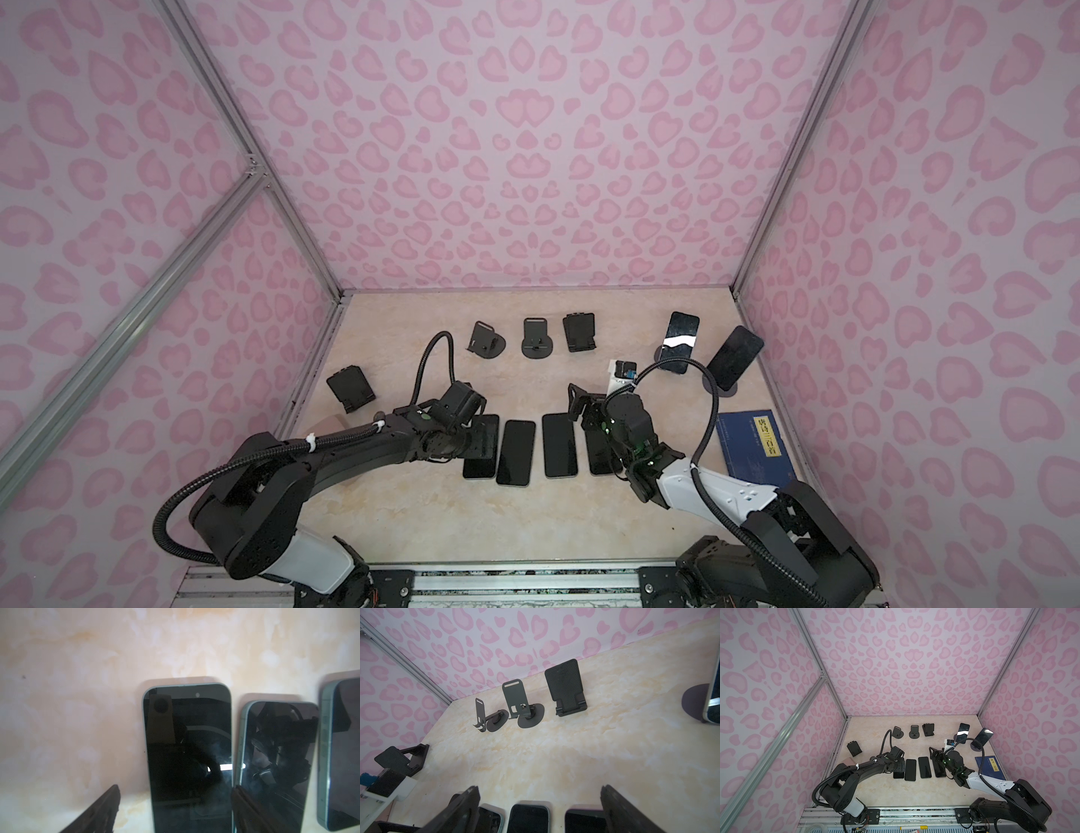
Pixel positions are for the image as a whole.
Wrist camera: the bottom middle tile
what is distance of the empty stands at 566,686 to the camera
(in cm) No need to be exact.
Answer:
27 centimeters.
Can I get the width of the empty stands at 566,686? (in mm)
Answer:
68 millimeters.
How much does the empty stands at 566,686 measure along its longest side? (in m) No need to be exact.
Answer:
0.10 meters.
